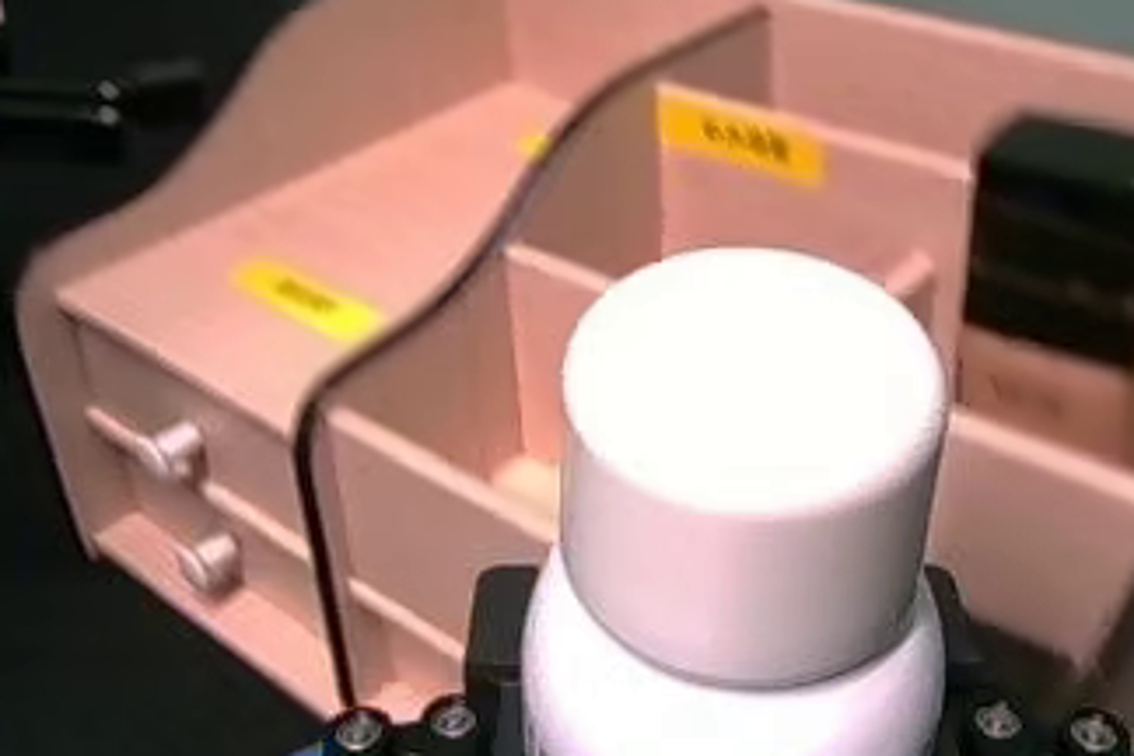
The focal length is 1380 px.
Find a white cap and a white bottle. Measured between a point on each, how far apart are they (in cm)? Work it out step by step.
White cap: at (757, 397), depth ~ 11.8 cm
White bottle: at (736, 631), depth ~ 11.5 cm
Difference in the image plane ~ 1.9 cm
Depth difference = 11.8 - 11.5 = 0.3 cm
Straight-line distance = sqrt(difference in the image plane**2 + depth difference**2) = sqrt(1.9**2 + 0.3**2) = 1.9 cm
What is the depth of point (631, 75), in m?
0.35
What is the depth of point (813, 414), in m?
0.12
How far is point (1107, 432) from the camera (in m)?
0.27
